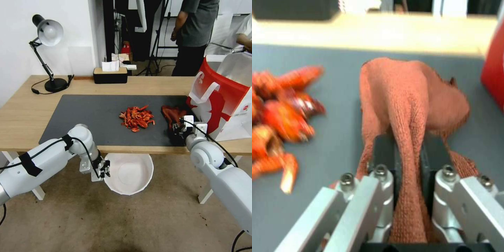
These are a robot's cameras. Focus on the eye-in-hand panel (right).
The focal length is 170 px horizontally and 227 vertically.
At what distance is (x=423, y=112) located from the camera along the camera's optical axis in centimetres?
11.2

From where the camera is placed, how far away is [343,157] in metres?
0.187

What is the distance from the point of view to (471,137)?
0.191m

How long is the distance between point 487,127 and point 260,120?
26.5cm

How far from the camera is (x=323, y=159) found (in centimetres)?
18.8

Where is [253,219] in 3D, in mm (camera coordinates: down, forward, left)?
(59, 151, 104)

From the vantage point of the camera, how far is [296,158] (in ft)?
0.623

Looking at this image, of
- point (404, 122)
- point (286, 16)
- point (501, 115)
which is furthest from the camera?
point (286, 16)

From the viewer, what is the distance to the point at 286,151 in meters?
0.195

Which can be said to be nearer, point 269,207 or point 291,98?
point 269,207

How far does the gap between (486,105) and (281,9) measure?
22.95 inches

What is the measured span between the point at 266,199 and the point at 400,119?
138 millimetres

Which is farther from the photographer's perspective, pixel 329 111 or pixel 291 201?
pixel 329 111

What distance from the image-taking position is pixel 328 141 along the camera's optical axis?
0.204 metres

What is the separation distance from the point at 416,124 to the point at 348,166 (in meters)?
0.094

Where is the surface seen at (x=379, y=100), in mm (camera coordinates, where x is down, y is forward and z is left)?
(-16, 144, -1)

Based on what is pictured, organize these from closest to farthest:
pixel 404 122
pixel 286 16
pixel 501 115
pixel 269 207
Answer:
pixel 404 122 < pixel 269 207 < pixel 501 115 < pixel 286 16

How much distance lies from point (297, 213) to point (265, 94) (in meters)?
0.132

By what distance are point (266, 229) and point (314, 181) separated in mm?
45

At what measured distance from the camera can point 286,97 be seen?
0.216 m

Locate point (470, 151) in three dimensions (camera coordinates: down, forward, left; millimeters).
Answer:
(21, 177, -100)

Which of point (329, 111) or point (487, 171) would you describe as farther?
point (329, 111)

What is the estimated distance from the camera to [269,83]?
0.222 metres
